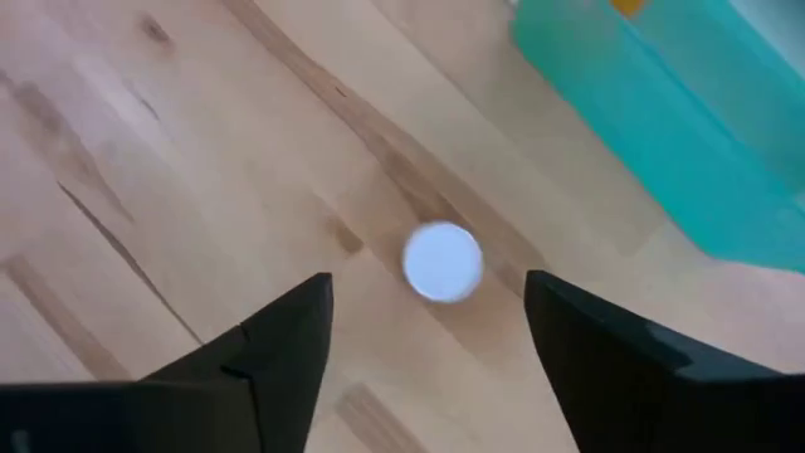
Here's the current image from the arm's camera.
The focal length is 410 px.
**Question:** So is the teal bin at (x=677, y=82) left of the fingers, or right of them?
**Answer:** Right

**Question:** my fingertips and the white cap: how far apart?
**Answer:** Approximately 2.7 cm

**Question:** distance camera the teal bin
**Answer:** Approximately 14.2 cm

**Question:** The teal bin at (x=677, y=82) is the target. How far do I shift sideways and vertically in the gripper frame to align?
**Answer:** 8.6 cm right, 5.2 cm up

